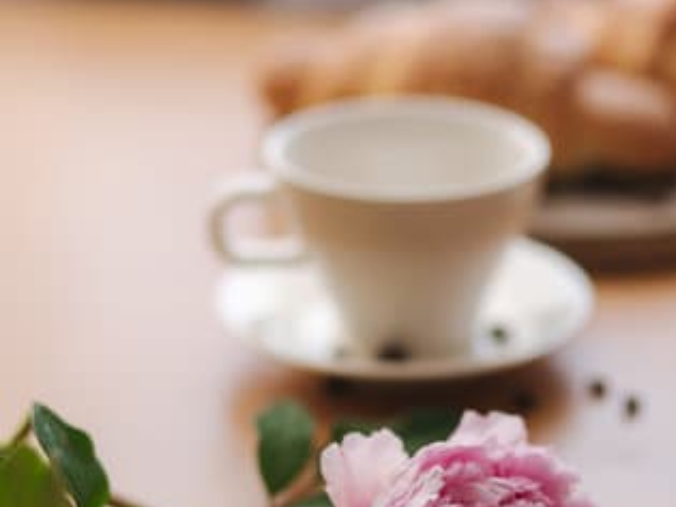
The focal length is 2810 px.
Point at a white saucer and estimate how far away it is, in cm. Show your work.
Position in the image: (318, 342)
Opposite edges: (224, 321), (593, 308)
Size in the image = sqrt((593 - 224)^2 + (321 - 308)^2) = 369 px
True size ≈ 14.3 cm
Depth = focal length * true size / size in the image = 2810 * 14.3 / 369 = 108.9 cm
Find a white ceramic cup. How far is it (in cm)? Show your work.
Position in the image: (395, 213)
Opposite edges: (211, 218), (533, 205)
Size in the image = sqrt((533 - 211)^2 + (218 - 205)^2) = 322 px
True size ≈ 12.0 cm
Depth = focal length * true size / size in the image = 2810 * 12.0 / 322 = 104.7 cm
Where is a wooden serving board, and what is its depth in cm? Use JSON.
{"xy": [668, 218], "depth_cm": 119.0}
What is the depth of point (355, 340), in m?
1.055
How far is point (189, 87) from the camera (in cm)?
140.1
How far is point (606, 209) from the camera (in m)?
1.202
